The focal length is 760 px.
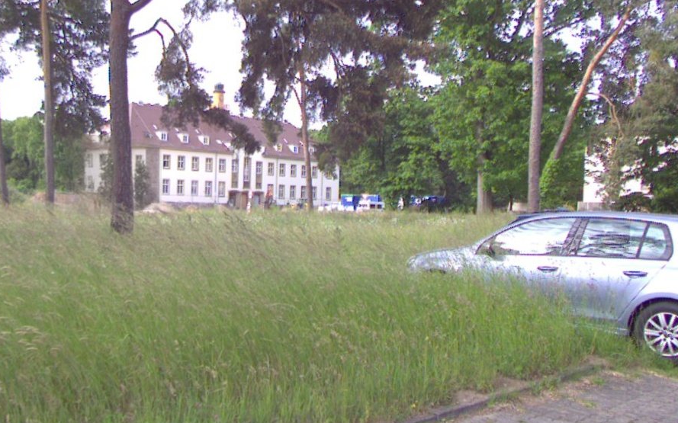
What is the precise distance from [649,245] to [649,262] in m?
0.20

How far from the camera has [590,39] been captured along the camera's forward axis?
185ft

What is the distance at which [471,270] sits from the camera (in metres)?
7.27

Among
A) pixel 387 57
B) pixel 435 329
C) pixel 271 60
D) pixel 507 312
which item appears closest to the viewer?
pixel 435 329

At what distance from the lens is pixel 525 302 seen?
7500 mm

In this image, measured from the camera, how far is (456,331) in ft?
20.3

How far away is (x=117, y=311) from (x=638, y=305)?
5.75 m

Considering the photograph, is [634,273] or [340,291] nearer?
[340,291]

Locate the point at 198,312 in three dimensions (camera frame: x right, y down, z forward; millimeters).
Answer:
(-875, 608, 4625)

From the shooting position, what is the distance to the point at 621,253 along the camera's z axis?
8.62m

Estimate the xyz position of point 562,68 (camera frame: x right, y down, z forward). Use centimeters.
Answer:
(1600, -1009, 5891)

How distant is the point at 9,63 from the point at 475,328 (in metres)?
49.4

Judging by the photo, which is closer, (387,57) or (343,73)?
(387,57)

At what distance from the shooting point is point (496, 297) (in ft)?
20.6

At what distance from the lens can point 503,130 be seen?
58.5m

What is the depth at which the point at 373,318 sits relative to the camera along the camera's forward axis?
5.52 metres

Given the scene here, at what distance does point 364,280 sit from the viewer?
638 cm

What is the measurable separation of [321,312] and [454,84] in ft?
175

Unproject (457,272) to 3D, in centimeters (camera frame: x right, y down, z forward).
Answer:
(106, 54, 724)

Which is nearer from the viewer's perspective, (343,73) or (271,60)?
(343,73)

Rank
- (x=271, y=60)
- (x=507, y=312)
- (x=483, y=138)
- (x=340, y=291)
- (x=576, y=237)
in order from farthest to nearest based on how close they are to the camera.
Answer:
(x=483, y=138)
(x=271, y=60)
(x=576, y=237)
(x=507, y=312)
(x=340, y=291)

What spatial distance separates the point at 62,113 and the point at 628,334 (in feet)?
160

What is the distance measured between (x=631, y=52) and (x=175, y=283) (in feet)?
187
